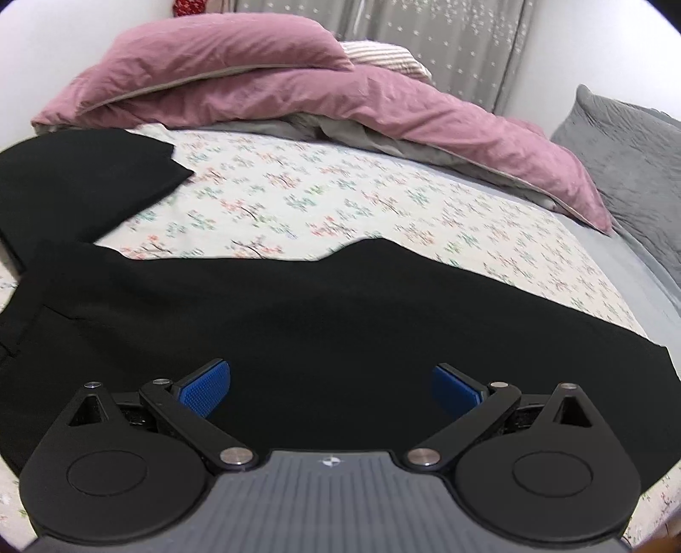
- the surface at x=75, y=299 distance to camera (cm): 19
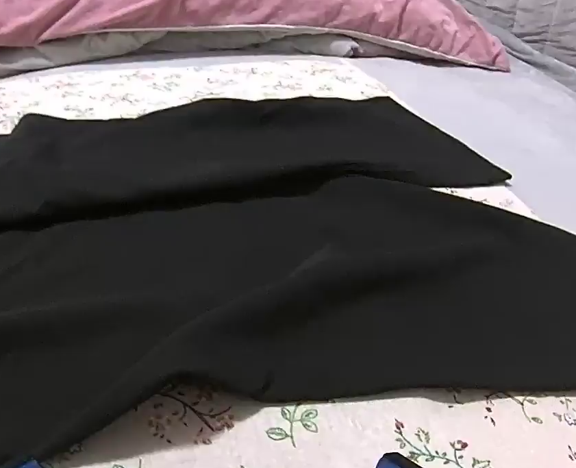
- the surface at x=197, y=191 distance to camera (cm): 38
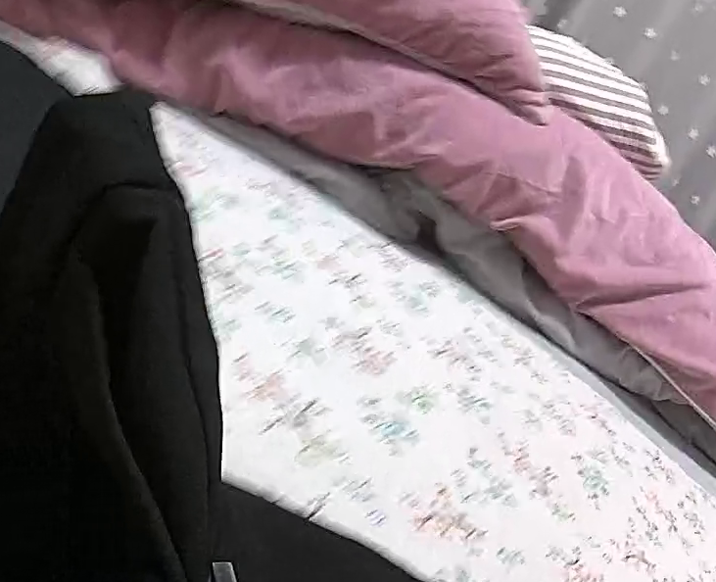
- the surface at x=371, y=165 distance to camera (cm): 69
